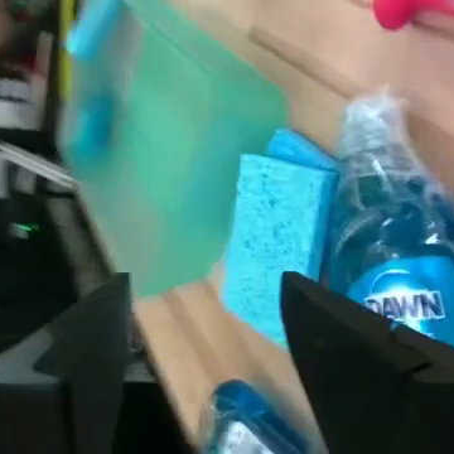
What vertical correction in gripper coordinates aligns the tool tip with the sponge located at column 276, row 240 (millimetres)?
32 millimetres down

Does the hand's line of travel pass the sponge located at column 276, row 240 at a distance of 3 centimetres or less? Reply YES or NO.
NO

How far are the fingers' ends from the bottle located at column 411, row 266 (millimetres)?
97 millimetres

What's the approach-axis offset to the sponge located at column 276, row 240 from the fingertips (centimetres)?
11.3 centimetres

